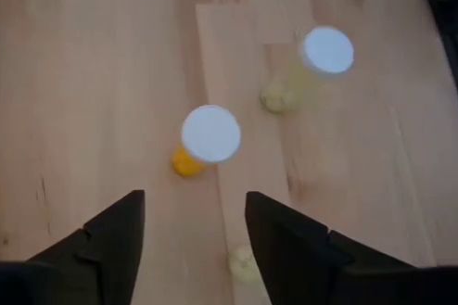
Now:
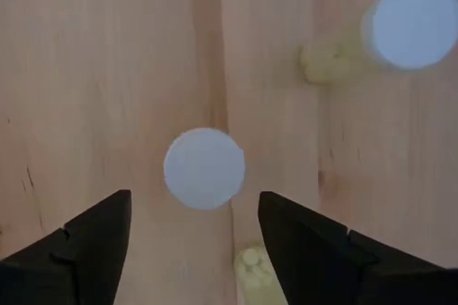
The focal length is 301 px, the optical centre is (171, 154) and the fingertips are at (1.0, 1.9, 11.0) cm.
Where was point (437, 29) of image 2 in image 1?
[341, 51]
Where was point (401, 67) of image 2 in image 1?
[328, 72]
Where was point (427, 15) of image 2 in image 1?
[334, 44]
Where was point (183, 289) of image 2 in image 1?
[184, 294]
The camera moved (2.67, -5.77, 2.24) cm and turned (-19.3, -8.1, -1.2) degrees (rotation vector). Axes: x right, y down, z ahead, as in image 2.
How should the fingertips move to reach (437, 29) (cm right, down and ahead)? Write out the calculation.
In image 1: (341, 51)
Lens distortion: small
Corrected for the turn = (341, 51) rotated by (19.3, 8.1, 1.2) degrees = (454, -99)
Disparity in y = -99 - 29 = -128 px
Pixels from centre = -99 - 154 = -253 px
Depth = (focal length * move down - pixels from centre * move ahead) / disparity = (301 * (-5.77) - (-253) * 2.24) / (-128) = (-1736.77 - (-566.72)) / (-128) = -1170.05 / (-128) = 9.1 cm
Right of the camera ~ 8.2 cm
Down from the camera ~ -3.9 cm
From the fingertips = (right, down, depth) - fingertips = (8.2, -3.9, 9.1) - (1.0, 1.9, 11.0) = (7.2, -5.8, -1.9) cm
Between the fingers? no
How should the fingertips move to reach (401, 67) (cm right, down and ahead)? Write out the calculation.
In image 1: (328, 72)
Lens distortion: small
Corrected for the turn = (328, 72) rotated by (19.3, 8.1, 1.2) degrees = (427, -65)
Disparity in y = -65 - 67 = -132 px
Pixels from centre = -65 - 154 = -219 px
Depth = (focal length * move down - pixels from centre * move ahead) / disparity = (301 * (-5.77) - (-219) * 2.24) / (-132) = (-1736.77 - (-490.56)) / (-132) = -1246.21 / (-132) = 9.4 cm
Right of the camera = (x - centre x) * depth / focal length = (401 - 171) * 9.4 / 301 = 7.2 cm
Down from the camera = (y - centre y) * depth / focal length = (67 - 154) * 9.4 / 301 = -2.7 cm
From the fingertips = (right, down, depth) - fingertips = (7.2, -2.7, 9.4) - (1.0, 1.9, 11.0) = (6.2, -4.6, -1.6) cm
Between the fingers? no
